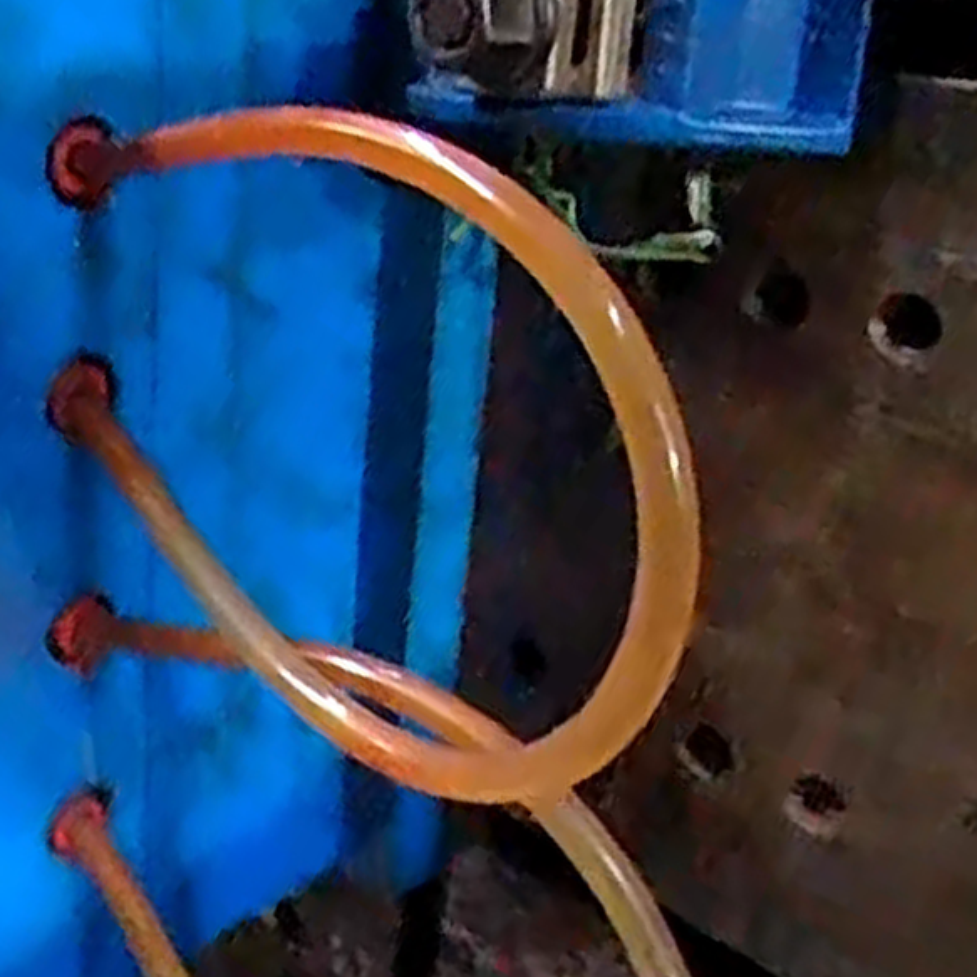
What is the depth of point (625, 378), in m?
0.26
